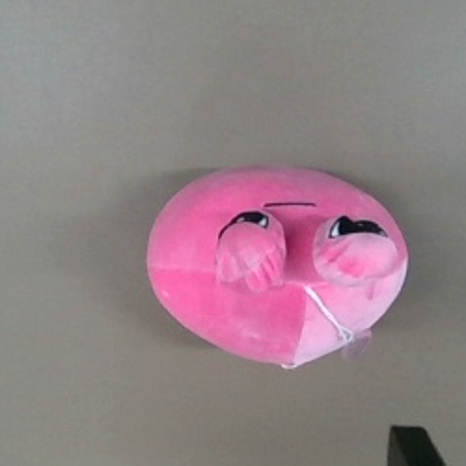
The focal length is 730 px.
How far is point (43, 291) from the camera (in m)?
0.609
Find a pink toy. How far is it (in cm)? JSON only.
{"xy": [276, 269], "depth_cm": 44.9}
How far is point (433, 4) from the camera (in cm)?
59.6
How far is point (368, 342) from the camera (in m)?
0.626
